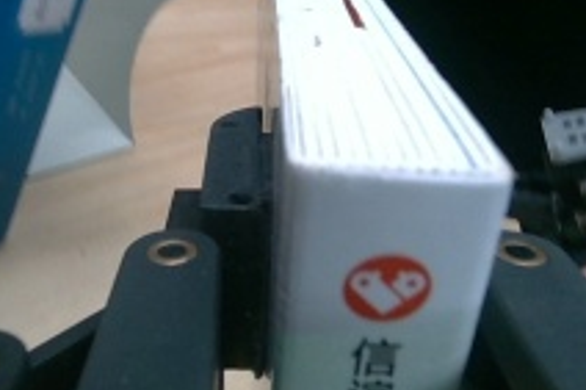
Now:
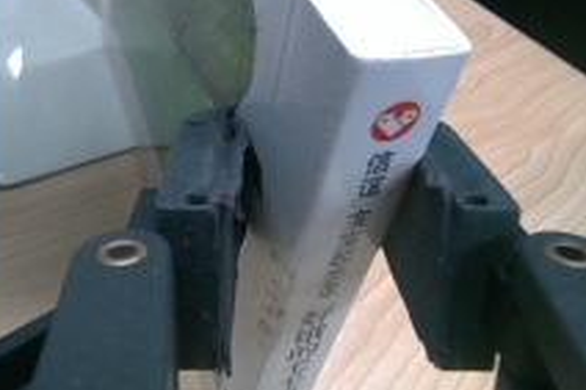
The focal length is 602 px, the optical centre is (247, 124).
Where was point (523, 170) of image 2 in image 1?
hidden
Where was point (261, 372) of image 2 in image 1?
hidden
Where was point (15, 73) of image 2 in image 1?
hidden
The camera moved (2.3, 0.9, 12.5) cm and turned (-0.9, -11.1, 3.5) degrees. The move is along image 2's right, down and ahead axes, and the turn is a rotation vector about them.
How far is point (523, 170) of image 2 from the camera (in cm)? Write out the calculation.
In image 1: hidden, so can't triangulate
Estimated depth ≈ 29.4 cm
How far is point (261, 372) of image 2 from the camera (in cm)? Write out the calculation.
In image 1: hidden, so can't triangulate
Estimated depth ≈ 10.6 cm
